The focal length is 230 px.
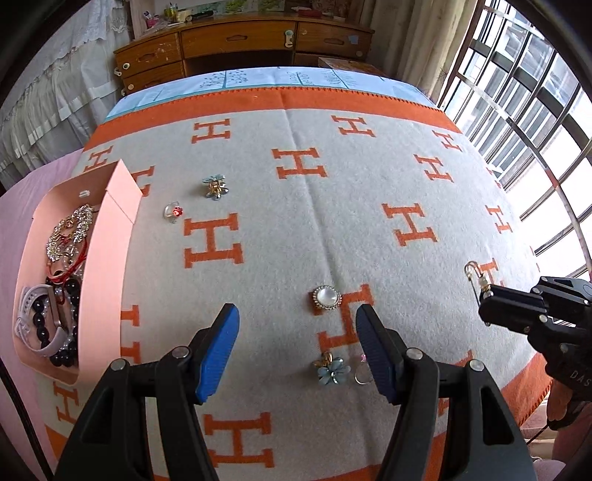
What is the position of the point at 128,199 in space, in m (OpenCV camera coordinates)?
(-0.145, -0.045, 0.156)

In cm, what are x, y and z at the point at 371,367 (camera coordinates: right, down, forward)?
(3.4, 5.1, 8.7)

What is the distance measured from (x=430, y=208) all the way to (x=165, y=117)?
0.353 metres

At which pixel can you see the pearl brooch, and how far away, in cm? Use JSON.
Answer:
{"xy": [326, 297], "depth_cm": 15.1}

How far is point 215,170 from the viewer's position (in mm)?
197

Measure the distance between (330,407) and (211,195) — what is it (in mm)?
188

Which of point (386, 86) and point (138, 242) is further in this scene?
point (386, 86)

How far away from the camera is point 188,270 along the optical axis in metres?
0.154

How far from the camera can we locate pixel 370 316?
0.102 meters

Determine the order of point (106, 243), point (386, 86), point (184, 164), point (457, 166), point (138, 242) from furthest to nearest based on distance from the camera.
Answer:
point (386, 86), point (457, 166), point (184, 164), point (138, 242), point (106, 243)

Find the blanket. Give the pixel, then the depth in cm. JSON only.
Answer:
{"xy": [370, 178], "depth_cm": 20.9}

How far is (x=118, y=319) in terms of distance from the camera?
0.128 metres

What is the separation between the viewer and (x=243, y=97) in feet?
0.867

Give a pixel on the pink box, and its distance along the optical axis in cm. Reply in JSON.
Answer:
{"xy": [107, 266], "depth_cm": 12.4}

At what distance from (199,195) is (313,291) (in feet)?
0.417

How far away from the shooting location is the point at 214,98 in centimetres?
26.2

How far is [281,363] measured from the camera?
13.3 cm

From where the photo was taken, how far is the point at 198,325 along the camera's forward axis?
138 mm

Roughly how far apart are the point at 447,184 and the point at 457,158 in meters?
0.086

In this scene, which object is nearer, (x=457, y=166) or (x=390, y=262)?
(x=390, y=262)
